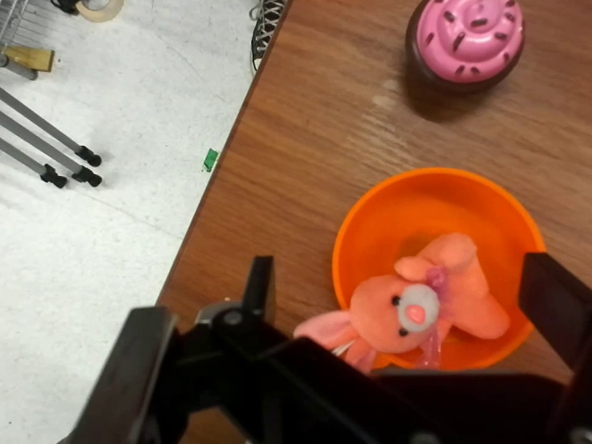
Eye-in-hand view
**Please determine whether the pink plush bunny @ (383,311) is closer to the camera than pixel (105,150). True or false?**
true

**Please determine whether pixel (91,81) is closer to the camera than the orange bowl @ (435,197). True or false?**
false

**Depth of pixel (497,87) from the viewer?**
Estimated at 22.0 centimetres.

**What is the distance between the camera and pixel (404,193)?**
The depth is 20.6 centimetres.

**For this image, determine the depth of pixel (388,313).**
Somewhere near 18.2 centimetres.

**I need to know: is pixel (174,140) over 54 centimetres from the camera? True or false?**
true

